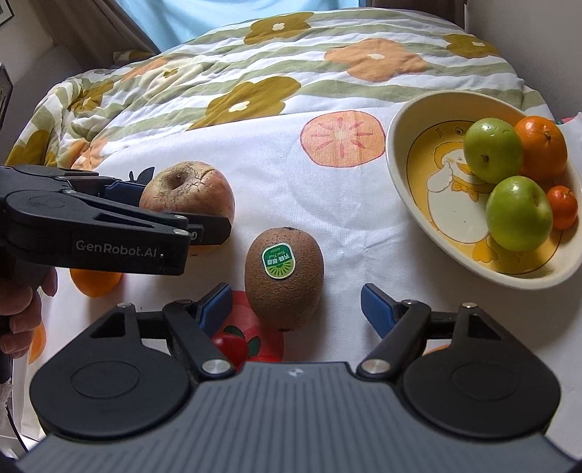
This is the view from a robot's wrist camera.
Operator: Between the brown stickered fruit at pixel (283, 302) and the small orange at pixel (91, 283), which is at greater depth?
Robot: the small orange
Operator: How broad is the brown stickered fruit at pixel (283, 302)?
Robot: 46 millimeters
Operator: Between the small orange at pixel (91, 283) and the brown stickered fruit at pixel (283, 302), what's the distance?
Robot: 172 millimeters
